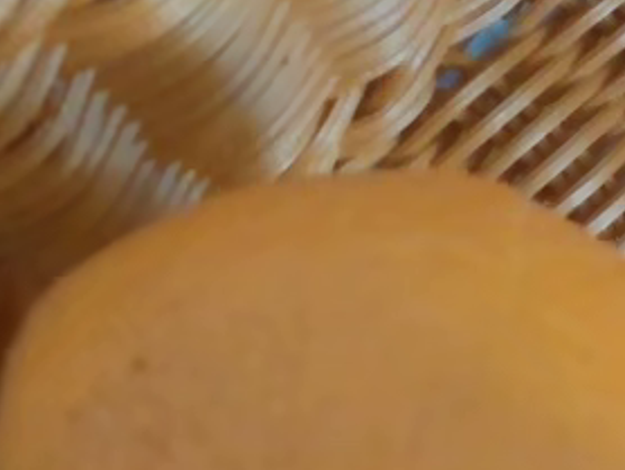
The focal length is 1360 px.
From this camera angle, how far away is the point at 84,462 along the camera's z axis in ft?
0.279

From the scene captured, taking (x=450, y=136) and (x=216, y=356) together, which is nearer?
(x=216, y=356)

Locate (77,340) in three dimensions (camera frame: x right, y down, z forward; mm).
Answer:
(-16, 7, 91)

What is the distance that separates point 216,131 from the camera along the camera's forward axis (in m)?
0.170

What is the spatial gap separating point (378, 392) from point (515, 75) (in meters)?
0.134

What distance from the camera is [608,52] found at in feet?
0.696

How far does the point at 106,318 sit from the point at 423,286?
21mm

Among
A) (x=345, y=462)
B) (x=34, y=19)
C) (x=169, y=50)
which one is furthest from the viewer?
(x=169, y=50)

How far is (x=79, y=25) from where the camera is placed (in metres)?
0.130

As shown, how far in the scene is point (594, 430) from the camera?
8.4 cm

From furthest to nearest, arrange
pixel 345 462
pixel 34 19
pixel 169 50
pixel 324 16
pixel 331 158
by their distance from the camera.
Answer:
pixel 331 158
pixel 324 16
pixel 169 50
pixel 34 19
pixel 345 462

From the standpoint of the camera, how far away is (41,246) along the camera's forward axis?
16.0cm

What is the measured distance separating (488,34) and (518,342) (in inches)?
5.15

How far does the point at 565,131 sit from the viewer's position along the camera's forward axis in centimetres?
21.3

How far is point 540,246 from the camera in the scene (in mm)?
94

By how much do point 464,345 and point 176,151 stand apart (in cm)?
8.7

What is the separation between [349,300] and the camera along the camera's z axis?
8.8 cm

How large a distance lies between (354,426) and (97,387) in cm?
1.7

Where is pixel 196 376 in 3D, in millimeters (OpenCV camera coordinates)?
(-7, 9, 86)

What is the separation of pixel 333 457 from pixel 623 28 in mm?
145

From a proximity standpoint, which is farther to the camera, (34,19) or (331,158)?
(331,158)

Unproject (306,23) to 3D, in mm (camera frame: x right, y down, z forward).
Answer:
(-1, -26, 170)

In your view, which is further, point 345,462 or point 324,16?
point 324,16
